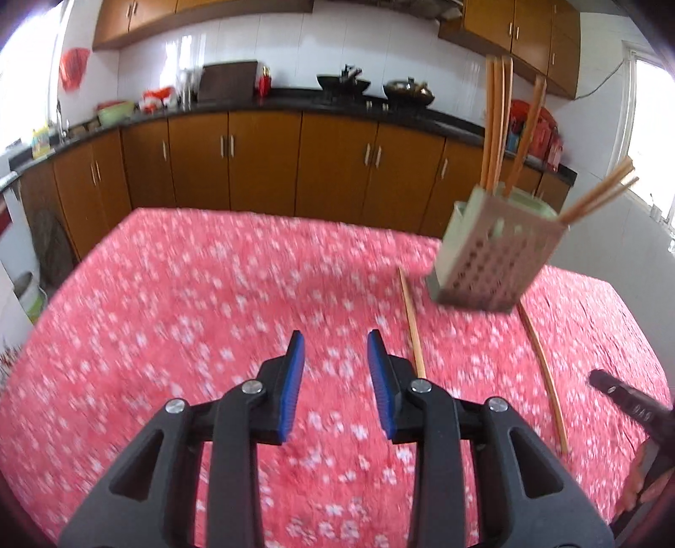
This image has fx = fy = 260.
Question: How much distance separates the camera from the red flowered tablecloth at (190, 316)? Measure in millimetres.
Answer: Approximately 226 mm.

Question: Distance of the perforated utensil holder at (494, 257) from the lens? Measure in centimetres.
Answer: Approximately 24.3 cm.

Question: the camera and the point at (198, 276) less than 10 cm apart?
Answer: No.

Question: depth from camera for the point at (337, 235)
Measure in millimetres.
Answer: Approximately 377 mm.

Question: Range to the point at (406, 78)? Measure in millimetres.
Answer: Approximately 1401 mm.

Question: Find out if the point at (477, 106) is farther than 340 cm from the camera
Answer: No.

